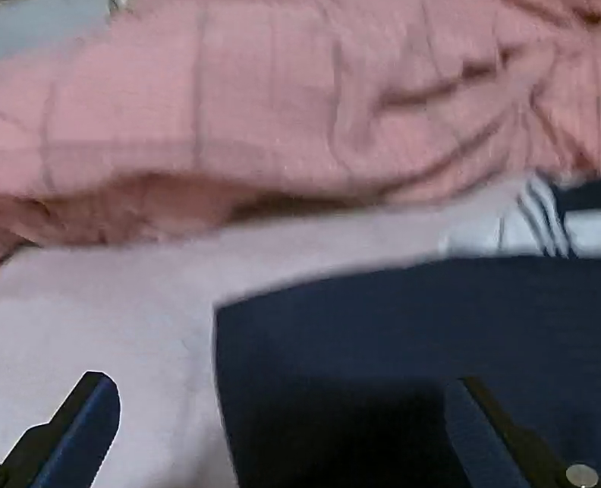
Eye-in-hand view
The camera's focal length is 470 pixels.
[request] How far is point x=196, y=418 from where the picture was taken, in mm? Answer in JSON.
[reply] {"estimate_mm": 246}
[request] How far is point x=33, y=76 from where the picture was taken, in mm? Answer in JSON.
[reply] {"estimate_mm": 319}
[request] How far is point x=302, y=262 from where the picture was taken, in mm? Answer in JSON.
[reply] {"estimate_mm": 358}
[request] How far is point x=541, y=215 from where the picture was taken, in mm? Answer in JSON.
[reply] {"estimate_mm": 322}
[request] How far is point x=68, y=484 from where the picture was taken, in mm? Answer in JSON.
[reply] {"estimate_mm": 75}
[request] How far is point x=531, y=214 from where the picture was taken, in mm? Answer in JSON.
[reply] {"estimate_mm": 322}
